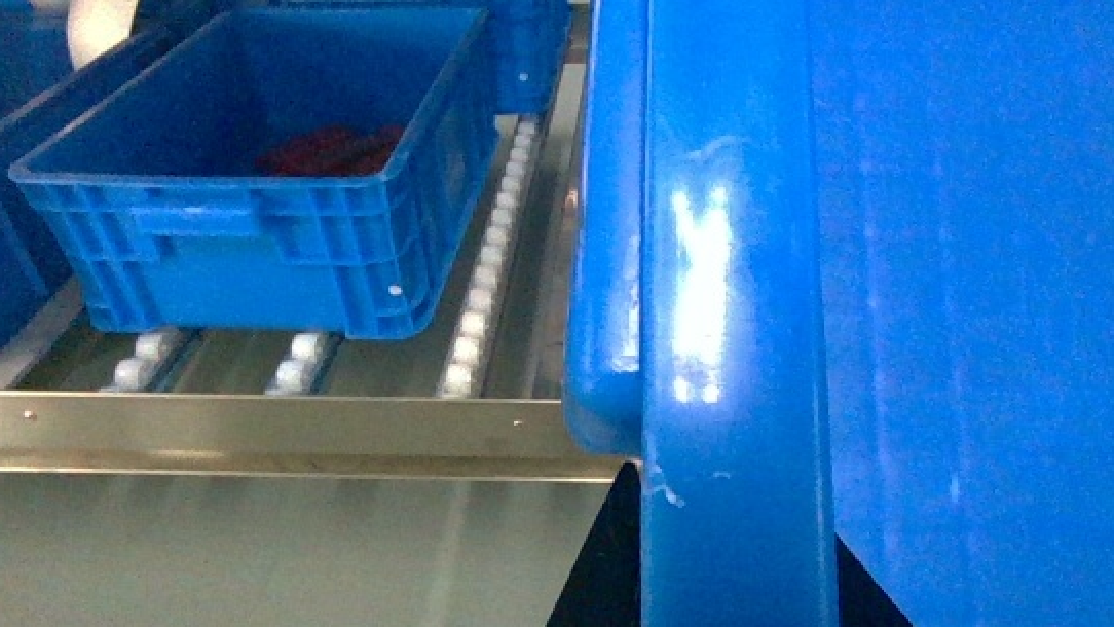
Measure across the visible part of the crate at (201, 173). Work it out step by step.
Actual size ≈ 44.4 cm
Opposite edges: (13, 173), (486, 173)
Size in pixels = 486 - 13 = 473 px
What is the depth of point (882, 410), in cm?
23.1
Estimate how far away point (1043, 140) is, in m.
0.255
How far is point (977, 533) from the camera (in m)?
0.220
